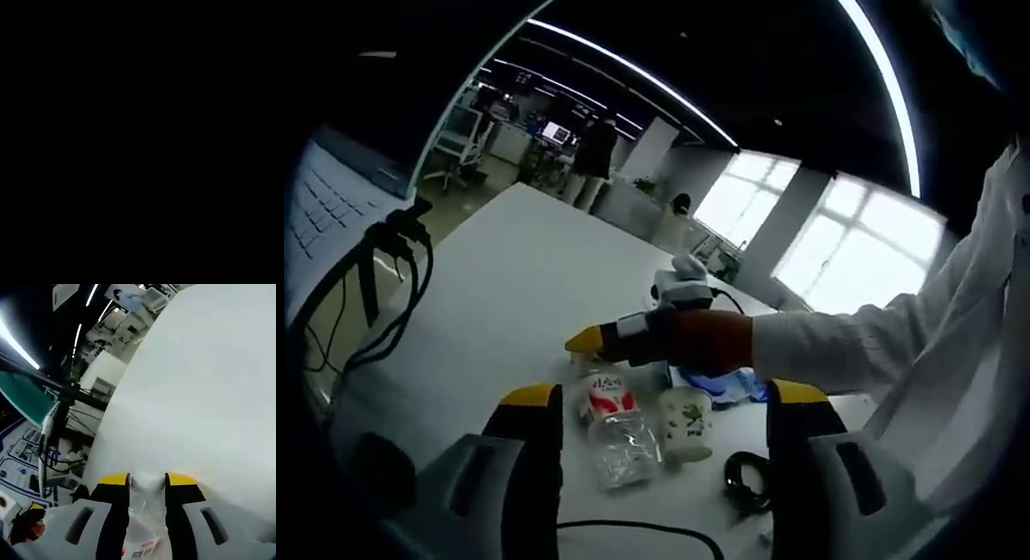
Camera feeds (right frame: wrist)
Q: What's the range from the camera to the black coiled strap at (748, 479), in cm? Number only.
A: 24.6
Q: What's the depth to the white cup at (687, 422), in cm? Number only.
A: 23.5
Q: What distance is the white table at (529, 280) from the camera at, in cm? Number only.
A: 37.6
